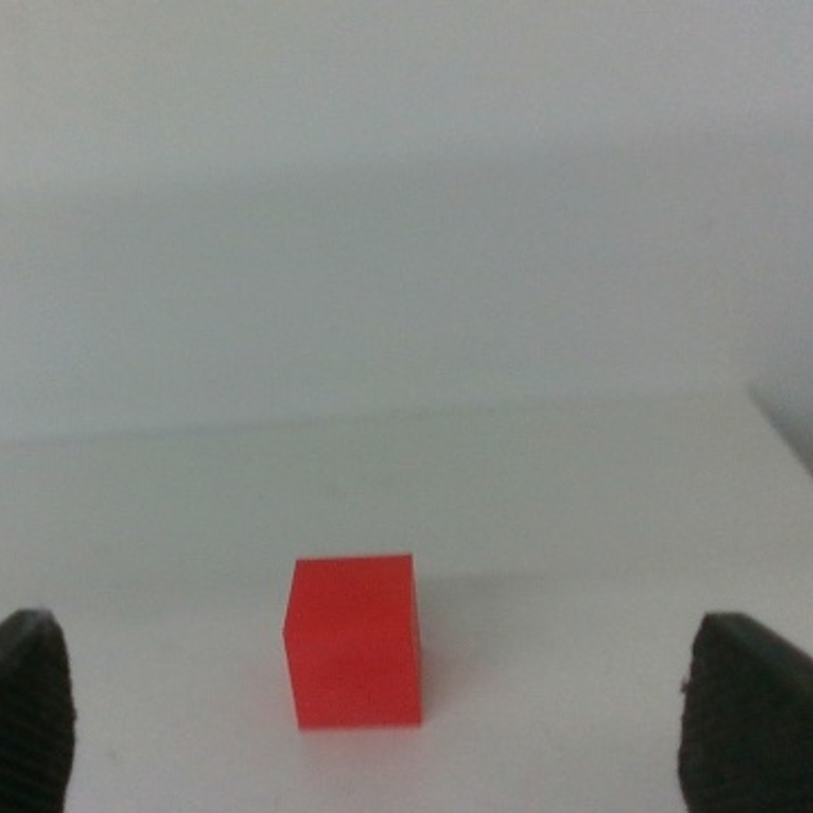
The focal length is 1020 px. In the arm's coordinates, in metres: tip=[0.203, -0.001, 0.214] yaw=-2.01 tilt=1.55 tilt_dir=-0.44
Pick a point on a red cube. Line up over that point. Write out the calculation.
Red cube: pixel (351, 642)
Spot straight below the gripper: below the image
Offset right in the image ~ -0.015 m
Offset up in the image ~ 0.226 m
Image right, in the arm's axes = (cos(yaw), sin(yaw)) = (cos(-2.01), sin(-2.01)) = (-0.425, -0.905)
Image up, in the arm's axes = (-sin(yaw), cos(yaw)) = (0.905, -0.425)
Move = offset right * image right + offset up * image up = -0.015 * (-0.425, -0.905) + 0.226 * (0.905, -0.425) = (0.211, -0.082) m
New position = tip + move = (0.203, -0.001) + (0.211, -0.082) = (0.414, -0.083) m
Distance to move = sqrt(0.211**2 + (-0.082)**2) = 0.226 m
Lined up before the move (within 0.02 m)? 0.226 >= 0.02, so no
